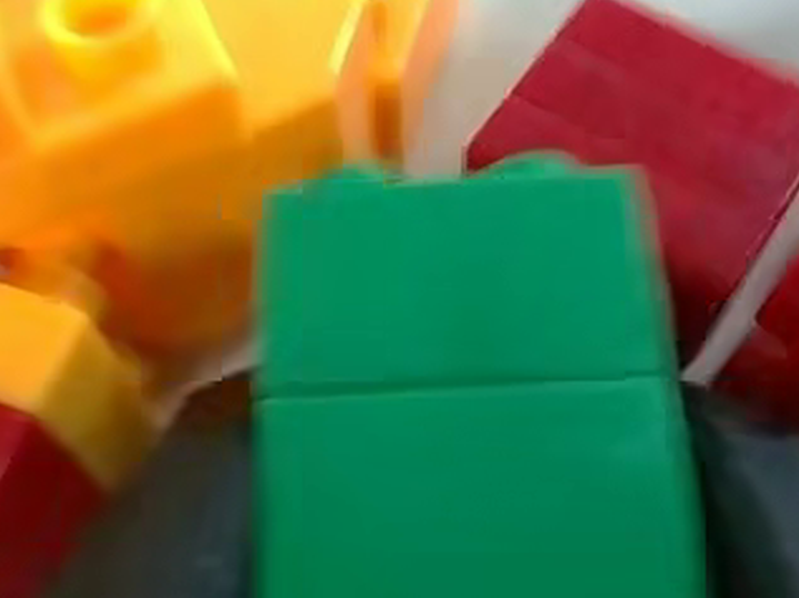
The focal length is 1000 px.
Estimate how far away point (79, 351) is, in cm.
8.0
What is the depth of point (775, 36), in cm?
13.2
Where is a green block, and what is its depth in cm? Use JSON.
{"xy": [470, 470], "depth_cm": 7.3}
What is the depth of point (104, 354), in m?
0.08
